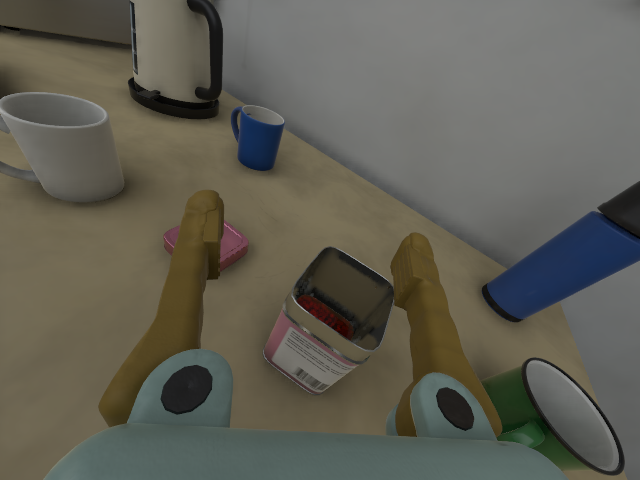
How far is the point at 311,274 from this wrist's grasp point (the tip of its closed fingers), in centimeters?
10.1

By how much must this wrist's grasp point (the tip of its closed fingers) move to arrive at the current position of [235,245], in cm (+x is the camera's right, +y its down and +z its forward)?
(-10.5, 1.1, 15.9)

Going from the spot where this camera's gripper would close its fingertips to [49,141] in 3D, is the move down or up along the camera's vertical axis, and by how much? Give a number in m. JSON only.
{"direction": "up", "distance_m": 0.093}

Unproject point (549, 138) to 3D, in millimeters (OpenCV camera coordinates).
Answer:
(421, -186, 424)

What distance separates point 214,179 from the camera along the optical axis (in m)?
0.399

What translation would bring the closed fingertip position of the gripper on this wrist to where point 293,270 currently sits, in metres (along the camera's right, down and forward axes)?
(-0.034, 0.046, 0.184)

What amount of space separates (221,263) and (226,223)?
0.219ft

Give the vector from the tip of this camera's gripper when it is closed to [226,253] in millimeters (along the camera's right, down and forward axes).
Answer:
(-111, 20, 145)

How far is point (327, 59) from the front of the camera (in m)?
0.555

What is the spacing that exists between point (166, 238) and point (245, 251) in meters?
0.090

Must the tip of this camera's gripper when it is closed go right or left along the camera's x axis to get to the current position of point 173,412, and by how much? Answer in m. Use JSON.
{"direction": "left", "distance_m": 0.026}

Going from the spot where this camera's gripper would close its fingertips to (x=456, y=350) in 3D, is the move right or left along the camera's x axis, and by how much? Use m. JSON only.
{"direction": "right", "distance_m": 0.048}

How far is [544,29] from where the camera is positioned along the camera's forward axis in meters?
0.372

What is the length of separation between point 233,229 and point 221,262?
0.187 feet

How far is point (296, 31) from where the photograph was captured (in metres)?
0.562

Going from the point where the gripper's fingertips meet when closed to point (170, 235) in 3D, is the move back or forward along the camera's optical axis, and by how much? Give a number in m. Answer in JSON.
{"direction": "forward", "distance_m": 0.136}

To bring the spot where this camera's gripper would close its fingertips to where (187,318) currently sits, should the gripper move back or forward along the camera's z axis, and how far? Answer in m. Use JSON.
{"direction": "back", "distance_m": 0.072}

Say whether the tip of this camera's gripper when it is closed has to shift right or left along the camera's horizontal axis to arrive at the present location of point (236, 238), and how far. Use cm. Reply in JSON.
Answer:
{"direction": "left", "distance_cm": 10.7}

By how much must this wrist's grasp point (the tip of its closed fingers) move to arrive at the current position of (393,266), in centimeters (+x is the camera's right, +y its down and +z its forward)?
(4.7, 2.0, 0.5)

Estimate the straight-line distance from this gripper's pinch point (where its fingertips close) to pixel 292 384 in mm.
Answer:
170
